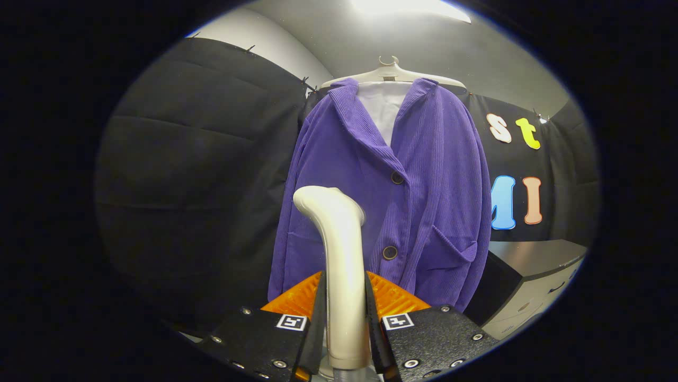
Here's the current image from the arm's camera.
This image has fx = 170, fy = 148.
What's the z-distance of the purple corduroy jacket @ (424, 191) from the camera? ~22.5 centimeters
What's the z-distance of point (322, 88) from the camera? ~40.6 centimeters
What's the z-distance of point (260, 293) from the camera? ~71.1 centimeters
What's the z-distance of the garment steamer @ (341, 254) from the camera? ~12.7 centimeters
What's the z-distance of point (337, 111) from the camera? ~26.7 centimeters
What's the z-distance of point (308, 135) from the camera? ~32.9 centimeters
